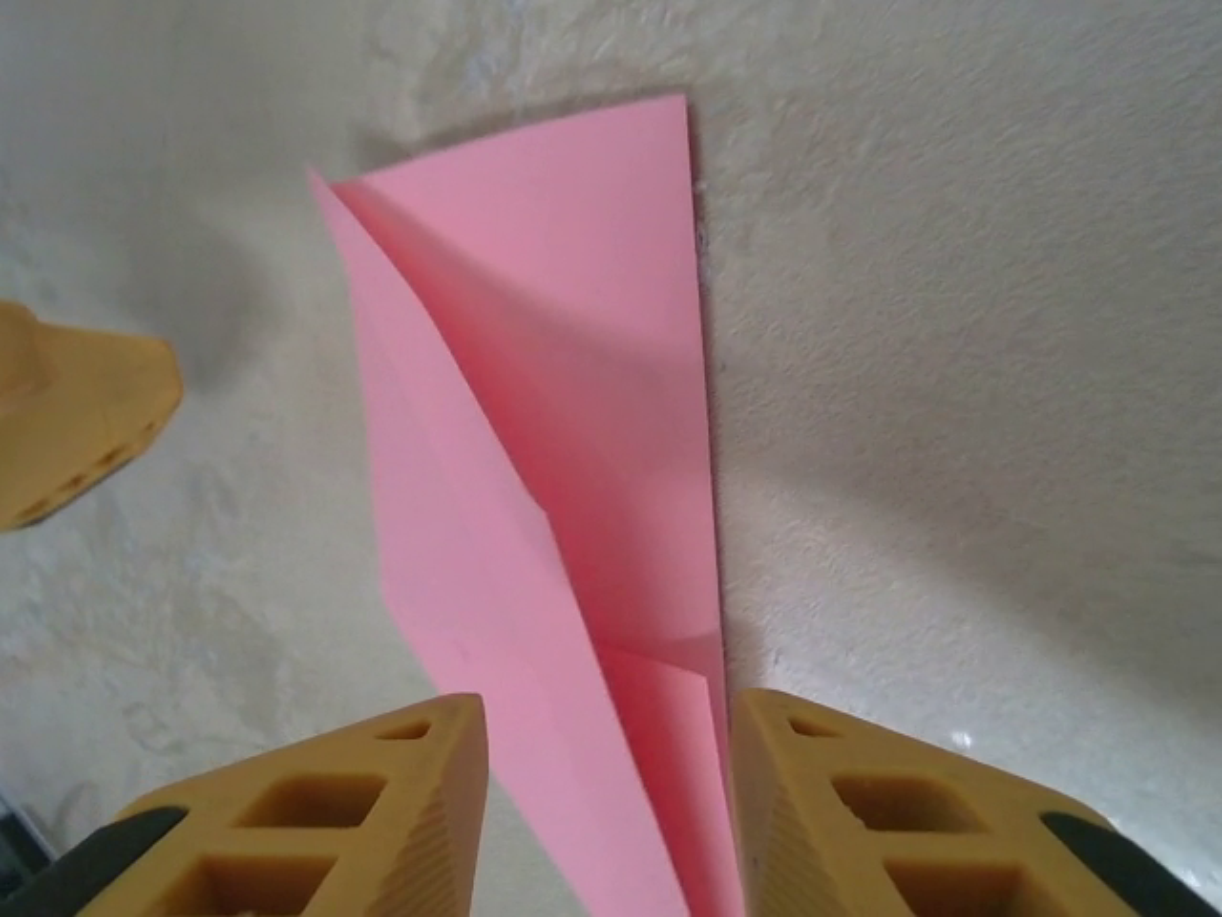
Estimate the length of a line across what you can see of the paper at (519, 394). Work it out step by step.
Physical size ≈ 15.7 cm
Endpoints: (500, 137), (554, 861)
Size in pixels = √((554 − 500)² + (861 − 137)²) = 726 px
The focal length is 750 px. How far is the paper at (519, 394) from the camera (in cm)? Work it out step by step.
Distance = focal length × physical size / size in pixels = 750 × 15.7 / 726 = 16.2 cm
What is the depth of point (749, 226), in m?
0.12
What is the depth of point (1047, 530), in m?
0.10
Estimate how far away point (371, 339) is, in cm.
18.1
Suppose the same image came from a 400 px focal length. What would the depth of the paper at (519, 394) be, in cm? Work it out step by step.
Distance = focal length × physical size / size in pixels = 400 × 15.7 / 726 = 8.7 cm
